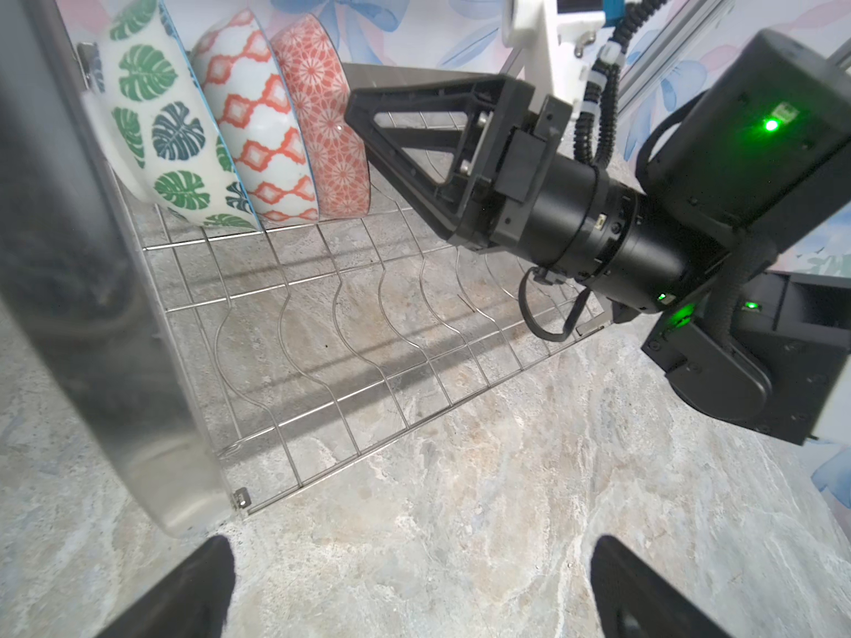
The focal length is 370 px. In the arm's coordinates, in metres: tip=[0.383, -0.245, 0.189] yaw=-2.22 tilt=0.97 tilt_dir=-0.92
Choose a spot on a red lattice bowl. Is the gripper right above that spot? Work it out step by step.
Red lattice bowl: at (249, 126)
Where the gripper would land: (312, 545)
Offset right in the picture ~ -0.072 m
Offset up in the picture ~ 0.185 m
Picture right, in the arm's axes = (cos(yaw), sin(yaw)) = (cos(-2.22), sin(-2.22)) = (-0.605, -0.797)
Picture up, in the arm's axes = (-sin(yaw), cos(yaw)) = (0.797, -0.605)
Move = offset right * picture right + offset up * picture up = -0.072 * (-0.605, -0.797) + 0.185 * (0.797, -0.605) = (0.191, -0.055) m
Goal = tip + move = (0.383, -0.245) + (0.191, -0.055) = (0.574, -0.300) m
Distance to move = sqrt(0.191**2 + (-0.055)**2) = 0.199 m
Lined up (within 0.02 m)? 0.199 >= 0.02, so no
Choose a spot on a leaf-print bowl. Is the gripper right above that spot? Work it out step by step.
Leaf-print bowl: at (151, 126)
Where the gripper would land: (312, 545)
Offset right in the picture ~ -0.111 m
Offset up in the picture ~ 0.166 m
Picture right, in the arm's axes = (cos(yaw), sin(yaw)) = (cos(-2.22), sin(-2.22)) = (-0.605, -0.797)
Picture up, in the arm's axes = (-sin(yaw), cos(yaw)) = (0.797, -0.605)
Move = offset right * picture right + offset up * picture up = -0.111 * (-0.605, -0.797) + 0.166 * (0.797, -0.605) = (0.199, -0.012) m
Goal = tip + move = (0.383, -0.245) + (0.199, -0.012) = (0.582, -0.257) m
Distance to move = sqrt(0.199**2 + (-0.012)**2) = 0.199 m
Lined up (within 0.02 m)? 0.199 >= 0.02, so no
